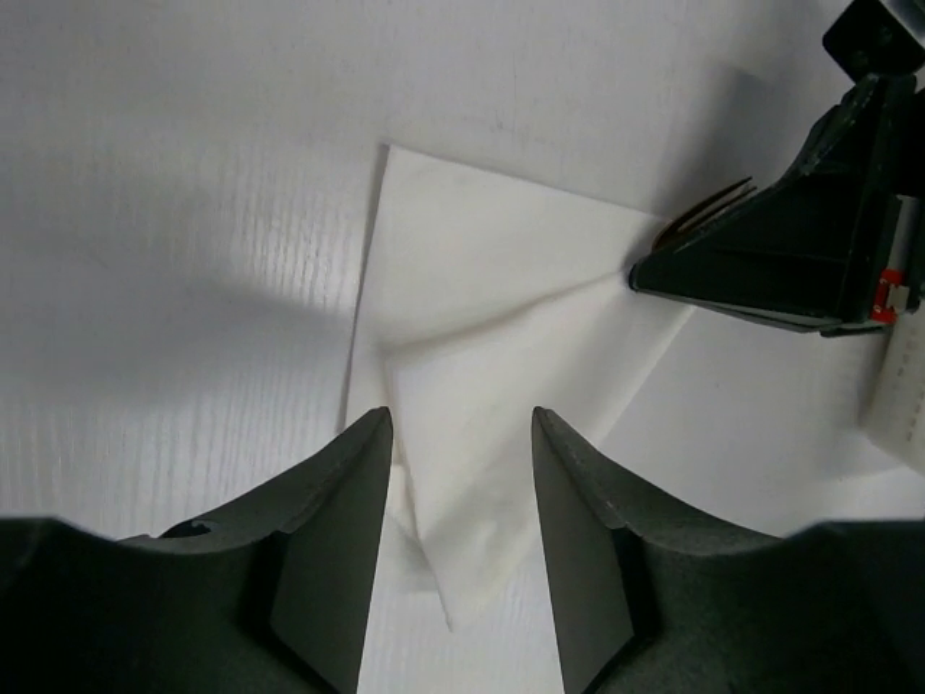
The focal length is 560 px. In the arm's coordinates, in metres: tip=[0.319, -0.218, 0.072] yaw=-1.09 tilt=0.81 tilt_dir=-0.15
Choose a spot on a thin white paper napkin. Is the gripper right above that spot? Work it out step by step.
Thin white paper napkin: at (499, 310)
Spot straight below the gripper: (362, 369)
Error right in the image ~ 0.055 m
Error up in the image ~ 0.017 m
Image right, in the arm's axes = (cos(yaw), sin(yaw)) = (cos(-1.09), sin(-1.09)) = (0.462, -0.887)
Image up, in the arm's axes = (-sin(yaw), cos(yaw)) = (0.887, 0.462)
Move = error right * image right + error up * image up = 0.055 * (0.462, -0.887) + 0.017 * (0.887, 0.462) = (0.040, -0.041) m
Goal = tip + move = (0.319, -0.218) + (0.040, -0.041) = (0.359, -0.259) m
Length of the move = sqrt(0.040**2 + (-0.041)**2) = 0.057 m
Lined up (within 0.02 m)? 0.057 >= 0.02, so no
